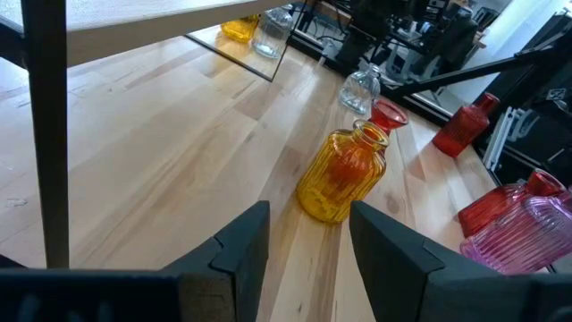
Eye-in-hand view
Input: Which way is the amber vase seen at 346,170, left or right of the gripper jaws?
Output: right
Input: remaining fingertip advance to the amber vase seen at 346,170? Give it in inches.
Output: about 5.3 inches
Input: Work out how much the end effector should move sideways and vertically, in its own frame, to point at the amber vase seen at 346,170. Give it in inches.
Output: 1.5 inches to the right, 1.4 inches down
